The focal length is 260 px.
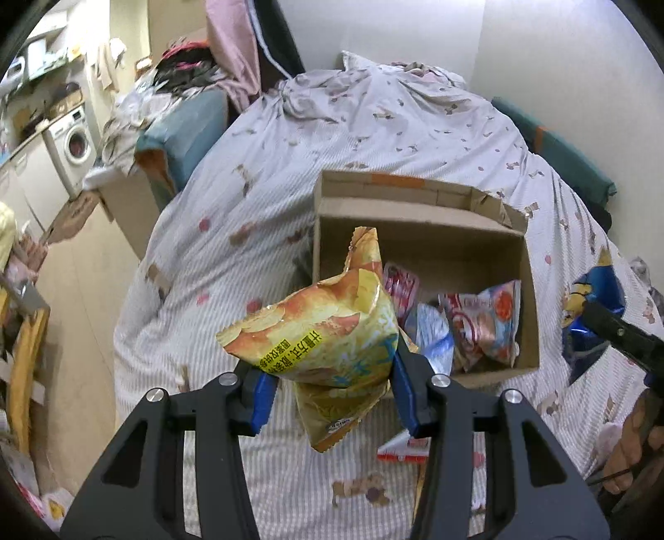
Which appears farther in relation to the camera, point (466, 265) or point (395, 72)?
point (395, 72)

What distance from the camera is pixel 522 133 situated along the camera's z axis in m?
0.925

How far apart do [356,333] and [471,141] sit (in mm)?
999

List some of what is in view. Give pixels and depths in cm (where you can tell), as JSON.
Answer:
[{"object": "yellow-orange chip bag", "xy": [324, 337], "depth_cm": 8.6}, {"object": "washing machine", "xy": [76, 141]}, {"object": "checked sheet", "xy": [257, 216], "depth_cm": 41.8}, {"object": "teal chair", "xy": [186, 128], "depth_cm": 37.6}, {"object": "cardboard box", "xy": [419, 195], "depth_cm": 43.1}]

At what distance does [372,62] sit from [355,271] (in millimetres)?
1532

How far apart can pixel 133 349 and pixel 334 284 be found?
0.373 metres

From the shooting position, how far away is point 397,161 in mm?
605

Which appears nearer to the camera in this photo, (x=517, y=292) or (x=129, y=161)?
(x=517, y=292)

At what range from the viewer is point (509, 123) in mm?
836

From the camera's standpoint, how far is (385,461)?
22.8cm

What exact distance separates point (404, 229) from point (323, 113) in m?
0.695

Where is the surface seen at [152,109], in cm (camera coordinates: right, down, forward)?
(-51.9, -45.1, 49.2)

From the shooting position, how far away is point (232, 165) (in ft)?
1.547

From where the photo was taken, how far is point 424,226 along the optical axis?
0.914 ft

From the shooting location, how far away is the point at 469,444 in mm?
48

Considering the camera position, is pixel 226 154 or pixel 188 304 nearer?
pixel 188 304

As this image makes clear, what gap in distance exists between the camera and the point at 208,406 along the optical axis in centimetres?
6.2

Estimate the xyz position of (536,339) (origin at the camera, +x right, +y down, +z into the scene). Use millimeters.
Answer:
(256, 92, 236)
